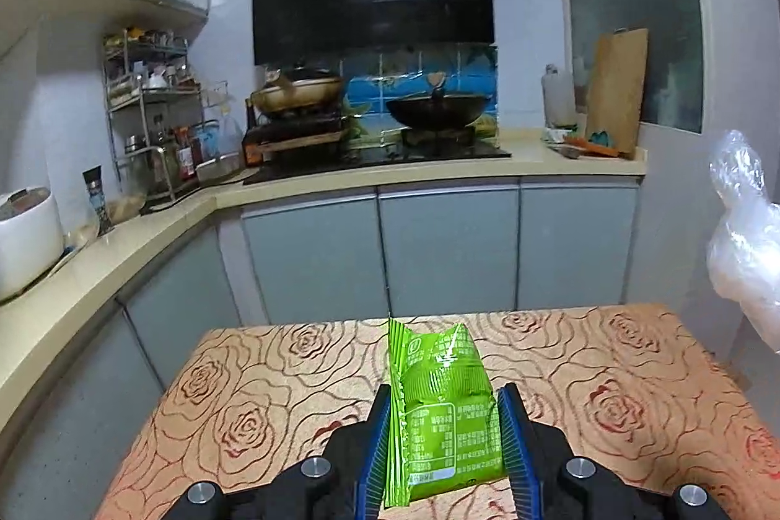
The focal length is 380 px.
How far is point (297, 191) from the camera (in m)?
0.86
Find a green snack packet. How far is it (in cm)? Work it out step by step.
Location: (445, 447)
Edges: (390, 413), (497, 416)
Size in pixels = sqrt((497 - 390)**2 + (416 - 413)**2) = 107 px
Real size ~ 3.0 cm
Distance from the camera = focal length * real size / size in pixels = 380 * 3.0 / 107 = 10.7 cm
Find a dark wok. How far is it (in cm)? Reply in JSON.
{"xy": [438, 111], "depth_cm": 95.1}
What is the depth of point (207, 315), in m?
0.80
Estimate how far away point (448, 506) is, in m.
0.25
